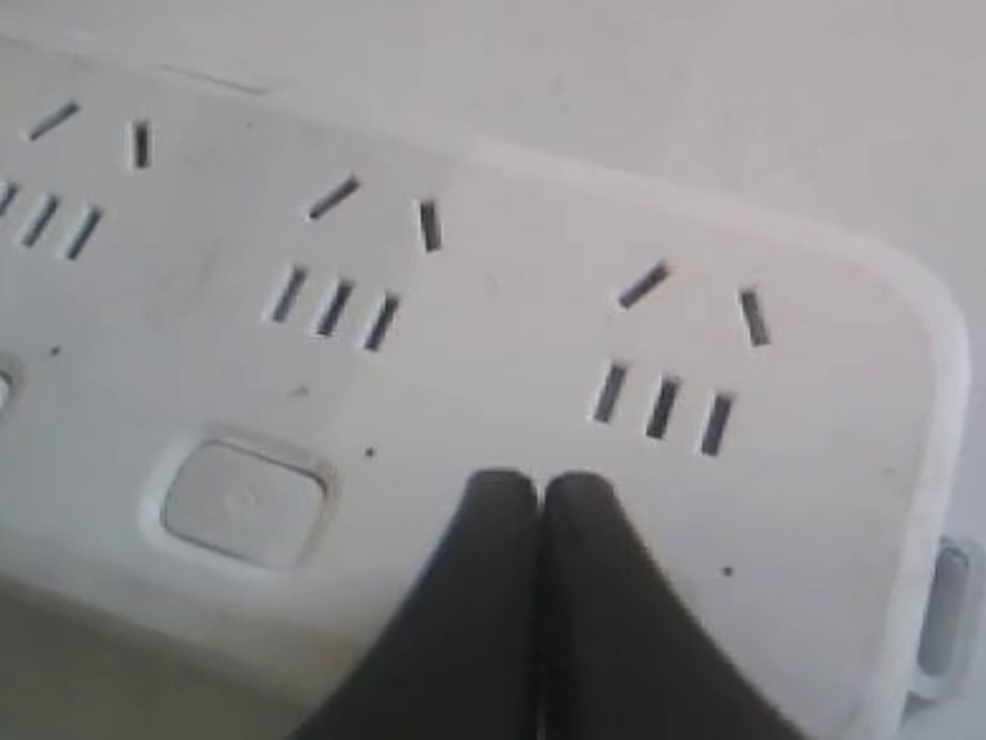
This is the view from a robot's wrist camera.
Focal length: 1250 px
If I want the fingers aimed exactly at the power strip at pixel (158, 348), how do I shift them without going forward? left by 4.1 cm, up by 1.4 cm
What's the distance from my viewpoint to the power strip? 13.5 cm
